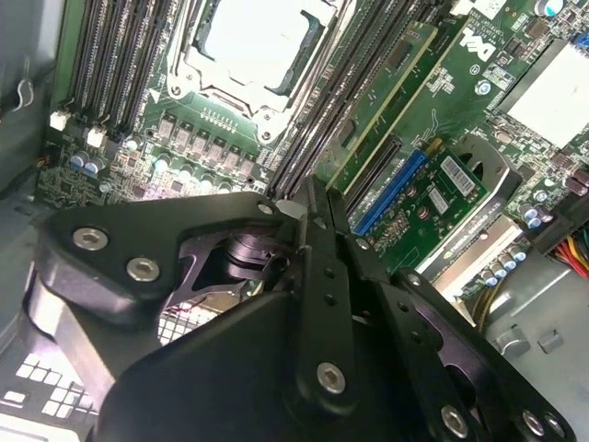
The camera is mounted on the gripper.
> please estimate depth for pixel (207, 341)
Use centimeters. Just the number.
6.9
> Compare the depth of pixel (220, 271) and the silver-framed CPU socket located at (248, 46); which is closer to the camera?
pixel (220, 271)
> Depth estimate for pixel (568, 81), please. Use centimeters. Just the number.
19.0
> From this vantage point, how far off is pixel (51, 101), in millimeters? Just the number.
205
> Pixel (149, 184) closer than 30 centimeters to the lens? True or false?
True
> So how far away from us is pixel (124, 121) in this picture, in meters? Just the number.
0.210
